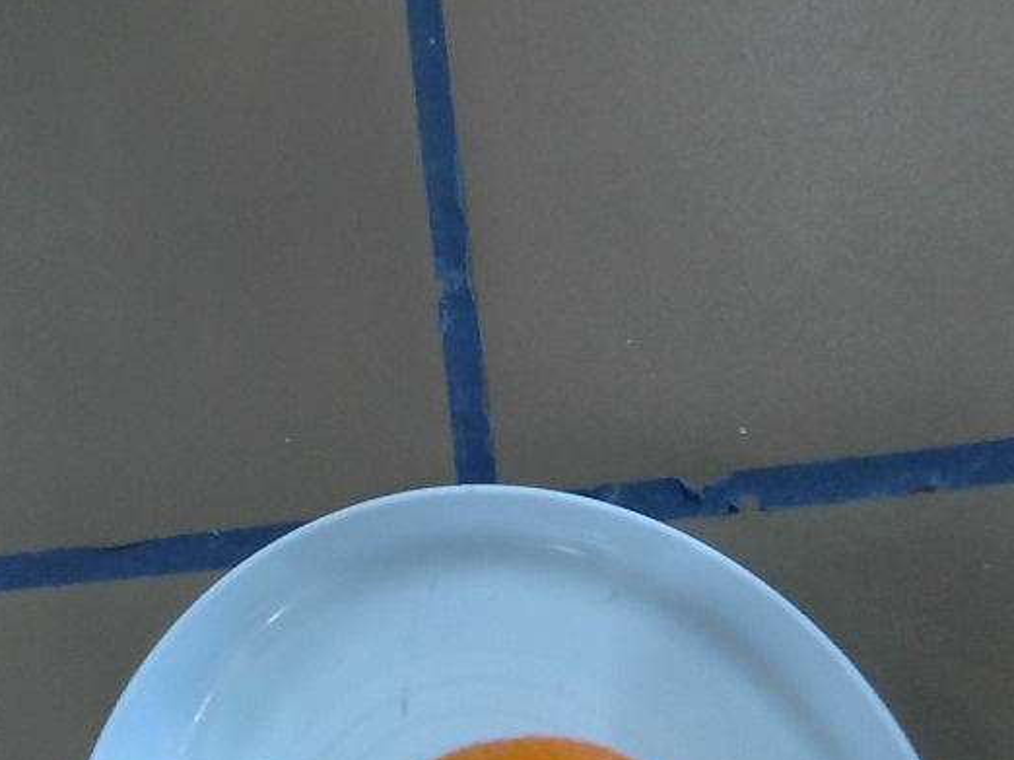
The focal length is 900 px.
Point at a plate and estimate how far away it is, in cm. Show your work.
Position in the image: (420, 624)
Endpoints: (121, 698), (877, 698)
Span in the image = 877 − 121 = 756 px
Physical span ≈ 16.1 cm
Depth = focal length × physical span / span in the image = 900 × 16.1 / 756 = 19.2 cm
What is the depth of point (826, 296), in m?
0.207
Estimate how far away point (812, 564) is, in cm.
19.6
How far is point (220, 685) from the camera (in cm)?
20.8
